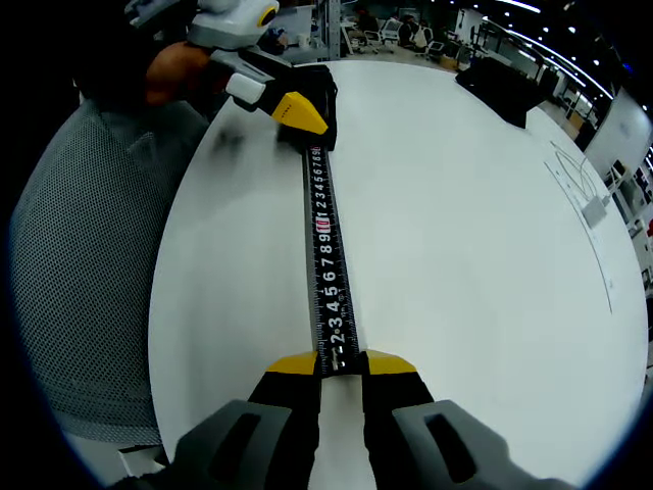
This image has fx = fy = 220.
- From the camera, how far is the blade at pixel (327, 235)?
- 14.9 cm
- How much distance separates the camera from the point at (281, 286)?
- 14.7 cm
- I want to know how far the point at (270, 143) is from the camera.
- 22.4 cm
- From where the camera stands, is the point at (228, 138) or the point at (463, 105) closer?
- The point at (228, 138)
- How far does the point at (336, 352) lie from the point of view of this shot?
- 11.1 cm
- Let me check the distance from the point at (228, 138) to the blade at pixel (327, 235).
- 21.7 cm
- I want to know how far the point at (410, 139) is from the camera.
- 22.3 cm
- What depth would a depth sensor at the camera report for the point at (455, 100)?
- 30.2 cm
